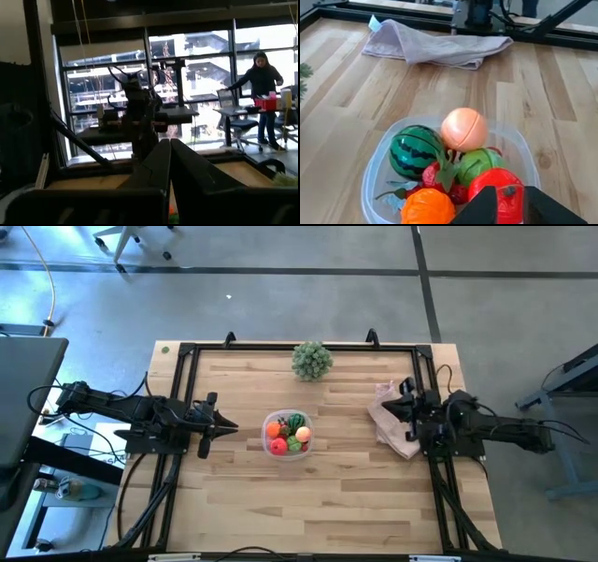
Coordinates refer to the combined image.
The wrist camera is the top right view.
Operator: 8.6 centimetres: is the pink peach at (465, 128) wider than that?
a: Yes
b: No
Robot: b
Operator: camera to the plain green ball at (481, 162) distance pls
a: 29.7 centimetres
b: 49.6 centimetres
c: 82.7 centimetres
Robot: a
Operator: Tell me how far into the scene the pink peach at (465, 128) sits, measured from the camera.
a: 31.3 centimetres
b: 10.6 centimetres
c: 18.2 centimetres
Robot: a
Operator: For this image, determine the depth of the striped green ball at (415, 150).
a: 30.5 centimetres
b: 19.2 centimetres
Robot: a
